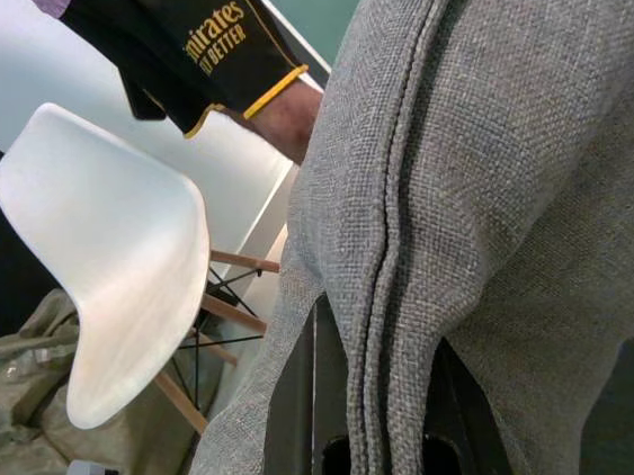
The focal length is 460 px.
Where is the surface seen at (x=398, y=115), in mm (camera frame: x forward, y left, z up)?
(74, -13, 20)

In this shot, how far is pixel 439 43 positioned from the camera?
77mm

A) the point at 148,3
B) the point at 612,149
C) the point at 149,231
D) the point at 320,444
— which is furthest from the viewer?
the point at 149,231

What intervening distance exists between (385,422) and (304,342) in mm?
19

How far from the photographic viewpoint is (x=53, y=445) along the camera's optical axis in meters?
1.064

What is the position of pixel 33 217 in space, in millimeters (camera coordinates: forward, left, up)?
(984, 607, 42)

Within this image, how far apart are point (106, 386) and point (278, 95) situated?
0.583m

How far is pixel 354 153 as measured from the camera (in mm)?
79

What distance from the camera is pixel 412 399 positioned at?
0.064 metres

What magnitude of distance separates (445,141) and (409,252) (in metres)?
0.019

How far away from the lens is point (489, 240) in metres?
0.075

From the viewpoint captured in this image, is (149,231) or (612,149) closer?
(612,149)

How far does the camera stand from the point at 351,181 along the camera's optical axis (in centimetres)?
7.7

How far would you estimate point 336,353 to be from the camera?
0.072m

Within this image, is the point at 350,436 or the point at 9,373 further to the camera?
the point at 9,373

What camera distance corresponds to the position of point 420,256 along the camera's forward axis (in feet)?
0.228

